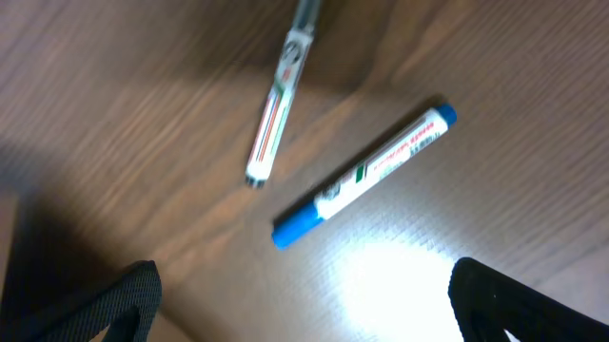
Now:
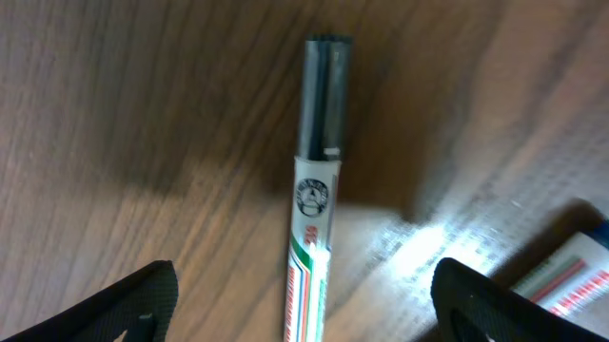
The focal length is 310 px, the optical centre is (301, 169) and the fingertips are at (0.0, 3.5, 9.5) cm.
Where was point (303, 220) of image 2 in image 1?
[283, 66]
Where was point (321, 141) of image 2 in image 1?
[305, 20]
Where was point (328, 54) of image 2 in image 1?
out of view
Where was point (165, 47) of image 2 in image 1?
out of view
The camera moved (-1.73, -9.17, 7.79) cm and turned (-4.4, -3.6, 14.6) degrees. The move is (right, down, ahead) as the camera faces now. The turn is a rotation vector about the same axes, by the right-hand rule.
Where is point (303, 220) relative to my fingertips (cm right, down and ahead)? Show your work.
Match in image 1: (283, 66)
Lens distortion: small
Corrected for the turn = (283, 66) rotated by (4.4, 3.6, -14.6) degrees = (273, 45)
Shift in y = 45 − 220 = -175 px
Pixels from centre = 45 − 169 = -124 px
Depth = (focal length × move down − pixels from centre × move ahead) ÷ shift = (310 × (-9.17) − (-124) × 7.79) ÷ (-175) = (-2842.7 − (-965.96)) ÷ (-175) = -1876.74 ÷ (-175) = 10.7 cm
Right of the camera = (x − centre x) × depth ÷ focal length = (303 − 301) × 10.7 ÷ 310 = 0.1 cm
Down from the camera = (y − centre y) × depth ÷ focal length = (220 − 169) × 10.7 ÷ 310 = 1.8 cm
From the fingertips = (right, down, depth) − fingertips = (0.1, 1.8, 10.7) − (0.0, 3.5, 9.5) = (0.1, -1.7, 1.2) cm
If I closed now, would that point be between the fingertips? no
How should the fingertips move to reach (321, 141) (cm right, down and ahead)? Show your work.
Match in image 1: (305, 20)
Lens distortion: small
Corrected for the turn = (305, 20) rotated by (4.4, 3.6, -14.6) degrees = (283, -9)
Shift in y = -9 − 141 = -150 px
Pixels from centre = -9 − 169 = -178 px
Depth = (focal length × move down − pixels from centre × move ahead) ÷ shift = (310 × (-9.17) − (-178) × 7.79) ÷ (-150) = (-2842.7 − (-1386.62)) ÷ (-150) = -1456.08 ÷ (-150) = 9.7 cm
Right of the camera = (x − centre x) × depth ÷ focal length = (321 − 301) × 9.7 ÷ 310 = 0.6 cm
Down from the camera = (y − centre y) × depth ÷ focal length = (141 − 169) × 9.7 ÷ 310 = -0.9 cm
From the fingertips = (right, down, depth) − fingertips = (0.6, -0.9, 9.7) − (0.0, 3.5, 9.5) = (0.6, -4.4, 0.2) cm
If I closed now, would that point be between the fingertips? no
